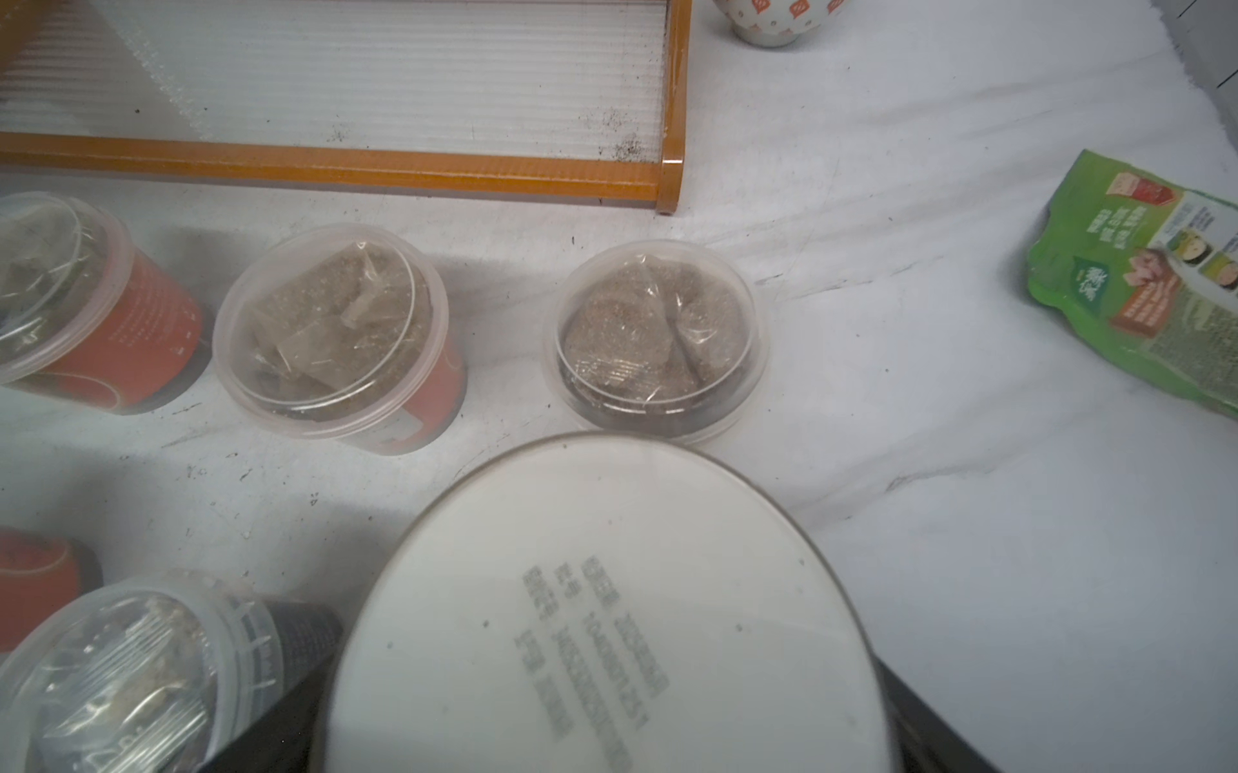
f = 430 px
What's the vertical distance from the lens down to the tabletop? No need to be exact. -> 8 inches
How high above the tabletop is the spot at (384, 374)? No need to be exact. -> 2 inches
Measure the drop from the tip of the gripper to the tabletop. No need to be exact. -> 3 inches
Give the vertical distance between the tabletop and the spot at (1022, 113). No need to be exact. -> 0 inches
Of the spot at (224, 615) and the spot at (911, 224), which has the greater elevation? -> the spot at (224, 615)
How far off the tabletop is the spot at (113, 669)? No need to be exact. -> 3 inches
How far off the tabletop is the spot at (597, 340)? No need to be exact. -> 2 inches
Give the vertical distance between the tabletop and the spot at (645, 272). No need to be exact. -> 2 inches
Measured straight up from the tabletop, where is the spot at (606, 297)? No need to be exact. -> 2 inches
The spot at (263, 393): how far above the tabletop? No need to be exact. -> 2 inches
